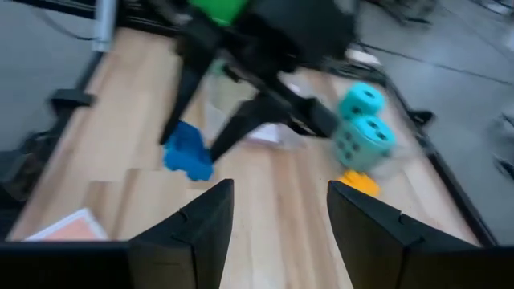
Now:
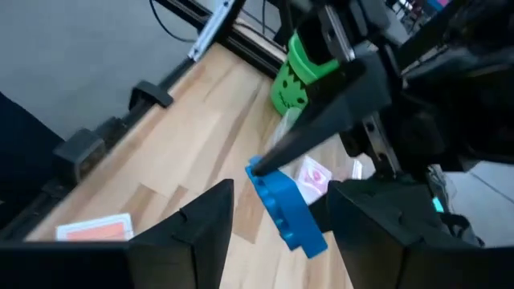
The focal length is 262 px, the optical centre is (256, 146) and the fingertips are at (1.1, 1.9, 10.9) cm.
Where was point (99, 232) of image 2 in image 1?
[65, 231]
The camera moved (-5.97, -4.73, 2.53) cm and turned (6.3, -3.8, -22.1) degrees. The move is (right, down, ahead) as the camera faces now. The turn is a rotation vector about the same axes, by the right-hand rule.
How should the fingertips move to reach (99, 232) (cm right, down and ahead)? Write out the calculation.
Match in image 1: (65, 231)
Lens distortion: small
With the camera's turn undone = (65, 231) rotated by (-6.3, 3.8, 22.1) degrees = (63, 184)
Shift in y = 184 − 232 = -48 px
Pixels from centre = 184 − 146 = 38 px
Depth = (focal length × move down − pixels from centre × move ahead) / shift = (262 × (-4.73) − 38 × 2.53) / (-48) = (-1239.26 − 96.14) / (-48) = -1335.4 / (-48) = 27.8 cm
Right of the camera ≈ -16.7 cm
Down from the camera ≈ 9.3 cm
Offset = (right, down, depth) − fingertips = (-16.7, 9.3, 27.8) − (1.1, 1.9, 10.9) = (-17.8, 7.4, 16.9) cm
Between the fingers? no
